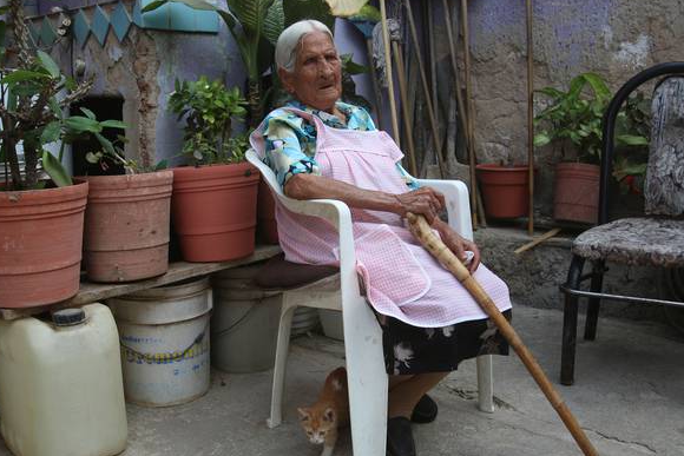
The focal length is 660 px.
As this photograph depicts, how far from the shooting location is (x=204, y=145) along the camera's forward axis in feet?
7.99

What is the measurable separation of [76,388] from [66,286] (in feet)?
0.96

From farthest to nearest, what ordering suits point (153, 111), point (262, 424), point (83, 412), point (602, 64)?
point (602, 64), point (153, 111), point (262, 424), point (83, 412)

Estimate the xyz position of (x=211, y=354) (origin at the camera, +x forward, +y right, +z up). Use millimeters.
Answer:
(2725, -540, -523)

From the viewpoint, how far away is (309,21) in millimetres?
2137

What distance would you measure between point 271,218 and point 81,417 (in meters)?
1.11

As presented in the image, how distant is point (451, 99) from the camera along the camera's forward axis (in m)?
3.76

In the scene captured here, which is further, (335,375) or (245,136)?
(245,136)

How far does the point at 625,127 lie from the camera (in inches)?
122

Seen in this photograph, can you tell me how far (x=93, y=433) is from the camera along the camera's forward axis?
1923 millimetres

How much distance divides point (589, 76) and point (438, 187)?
1.33 meters

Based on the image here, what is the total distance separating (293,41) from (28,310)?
1140 mm

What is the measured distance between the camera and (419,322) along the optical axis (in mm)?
1739

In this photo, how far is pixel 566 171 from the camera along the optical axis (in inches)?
128

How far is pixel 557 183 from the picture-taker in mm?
3324

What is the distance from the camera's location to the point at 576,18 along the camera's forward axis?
337 centimetres

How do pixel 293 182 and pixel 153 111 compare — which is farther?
pixel 153 111

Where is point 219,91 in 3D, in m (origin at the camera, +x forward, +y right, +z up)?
(2.47, -0.46, 0.51)

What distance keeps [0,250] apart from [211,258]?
2.45 ft

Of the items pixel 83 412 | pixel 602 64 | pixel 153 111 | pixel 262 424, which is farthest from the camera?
pixel 602 64

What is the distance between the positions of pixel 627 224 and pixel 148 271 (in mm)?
1821

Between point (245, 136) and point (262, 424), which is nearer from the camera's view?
point (262, 424)

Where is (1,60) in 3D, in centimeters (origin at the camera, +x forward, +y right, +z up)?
(188, -97, 48)
